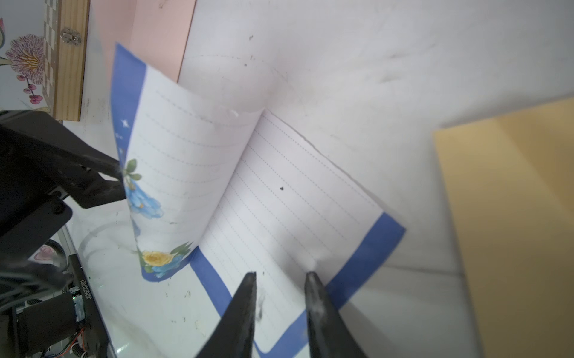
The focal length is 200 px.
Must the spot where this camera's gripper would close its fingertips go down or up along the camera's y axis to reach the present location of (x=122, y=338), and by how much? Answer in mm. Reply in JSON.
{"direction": "down", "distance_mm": 139}

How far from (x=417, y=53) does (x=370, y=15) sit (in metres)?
0.023

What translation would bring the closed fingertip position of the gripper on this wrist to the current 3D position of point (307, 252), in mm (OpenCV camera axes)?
(12, -15, 1)

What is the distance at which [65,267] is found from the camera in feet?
1.199

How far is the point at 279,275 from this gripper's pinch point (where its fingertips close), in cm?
1.1

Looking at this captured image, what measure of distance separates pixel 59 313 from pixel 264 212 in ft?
1.350

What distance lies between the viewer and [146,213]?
0.096m

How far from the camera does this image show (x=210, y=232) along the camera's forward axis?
0.455 feet

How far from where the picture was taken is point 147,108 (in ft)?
0.237

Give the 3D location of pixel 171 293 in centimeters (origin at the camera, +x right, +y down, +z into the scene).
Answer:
(-9.4, 9.8, 17.3)

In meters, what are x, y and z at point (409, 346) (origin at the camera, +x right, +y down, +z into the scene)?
(0.048, 0.060, 0.074)

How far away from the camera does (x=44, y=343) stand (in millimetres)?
285

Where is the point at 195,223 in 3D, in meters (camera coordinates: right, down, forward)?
(-0.047, 0.027, 0.112)

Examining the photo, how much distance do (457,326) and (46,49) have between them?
576 millimetres

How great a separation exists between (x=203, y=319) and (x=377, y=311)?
4.96 inches

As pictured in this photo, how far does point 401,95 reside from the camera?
71 millimetres

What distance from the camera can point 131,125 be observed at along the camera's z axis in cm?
7.6

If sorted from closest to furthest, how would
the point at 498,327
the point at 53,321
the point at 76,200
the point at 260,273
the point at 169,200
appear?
the point at 498,327
the point at 169,200
the point at 260,273
the point at 76,200
the point at 53,321

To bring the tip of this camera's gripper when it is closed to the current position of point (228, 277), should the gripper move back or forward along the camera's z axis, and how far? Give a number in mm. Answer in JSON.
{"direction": "forward", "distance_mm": 34}

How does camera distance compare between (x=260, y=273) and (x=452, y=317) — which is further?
(x=260, y=273)

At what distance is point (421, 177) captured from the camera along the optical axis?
7.0 centimetres

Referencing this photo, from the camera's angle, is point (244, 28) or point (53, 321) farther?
point (53, 321)

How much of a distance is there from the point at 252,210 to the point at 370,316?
71 mm

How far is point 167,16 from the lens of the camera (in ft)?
0.524

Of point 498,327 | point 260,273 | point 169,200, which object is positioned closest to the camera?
point 498,327

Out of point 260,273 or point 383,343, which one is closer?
point 383,343

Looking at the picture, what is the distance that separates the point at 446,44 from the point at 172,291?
224mm
